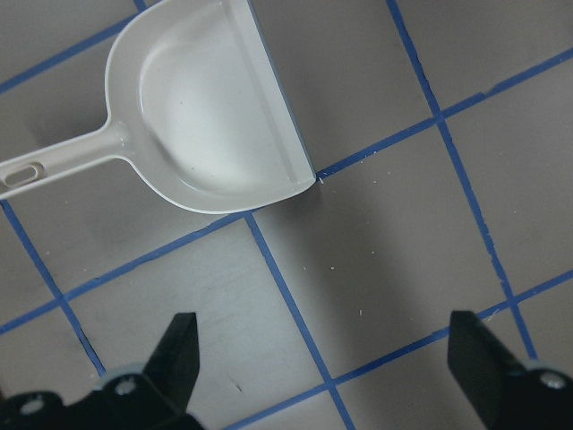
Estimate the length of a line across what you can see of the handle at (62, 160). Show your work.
Actual size ≈ 3.0 cm
Edges: (56, 143), (67, 175)
Size in the image = √((67 - 56)² + (175 - 143)²) = 34 px
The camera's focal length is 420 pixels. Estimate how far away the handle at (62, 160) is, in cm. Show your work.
Distance = focal length × actual size / size in the image = 420 × 3.0 / 34 = 37.1 cm
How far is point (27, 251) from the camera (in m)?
0.48
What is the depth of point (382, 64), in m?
0.46
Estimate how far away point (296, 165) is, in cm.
46.8
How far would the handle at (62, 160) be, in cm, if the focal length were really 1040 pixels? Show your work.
Distance = focal length × actual size / size in the image = 1040 × 3.0 / 34 = 91.8 cm
